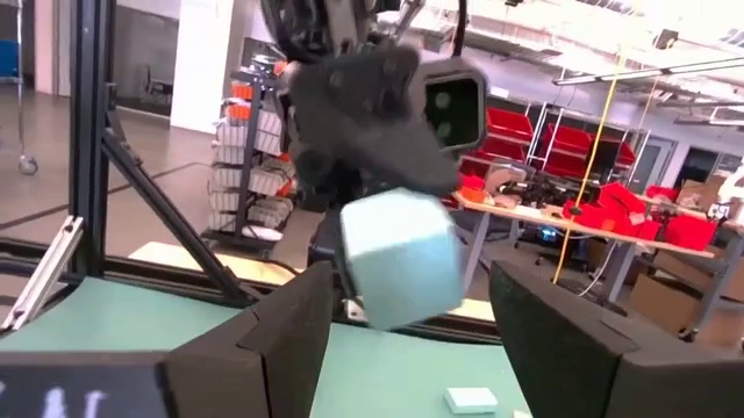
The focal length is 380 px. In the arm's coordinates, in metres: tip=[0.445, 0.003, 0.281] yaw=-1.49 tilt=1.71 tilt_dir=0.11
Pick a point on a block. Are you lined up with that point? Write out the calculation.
Block: at (395, 261)
Where the gripper would land, going straight down: (410, 274)
Error right in the picture ≈ -0.005 m
Error up in the picture ≈ -0.003 m
Picture right, in the arm's axes = (cos(yaw), sin(yaw)) = (cos(-1.49), sin(-1.49)) = (0.081, -0.997)
Picture up, in the arm's axes = (-sin(yaw), cos(yaw)) = (0.997, 0.081)
Move = error right × picture right + error up × picture up = -0.005 × (0.081, -0.997) + (-0.003) × (0.997, 0.081) = (-0.003, 0.005) m
Target = tip + move = (0.445, 0.003) + (-0.003, 0.005) = (0.442, 0.008) m
Length of the move = √((-0.003)² + 0.005²) = 0.006 m
Lined up (within 0.02 m)? 0.006 < 0.02, so yes
